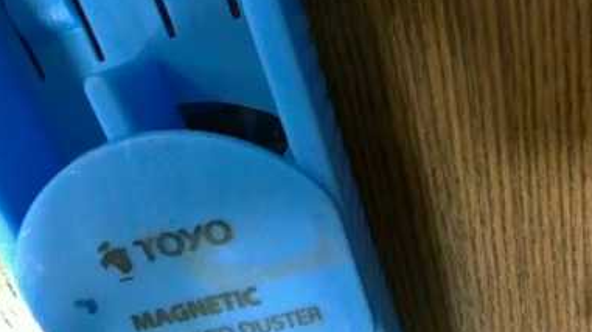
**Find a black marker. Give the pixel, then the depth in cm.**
I can't answer that: there isn't a black marker in the photo.

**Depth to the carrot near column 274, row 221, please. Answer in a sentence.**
This photo doesn't show any carrot.

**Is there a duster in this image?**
Yes.

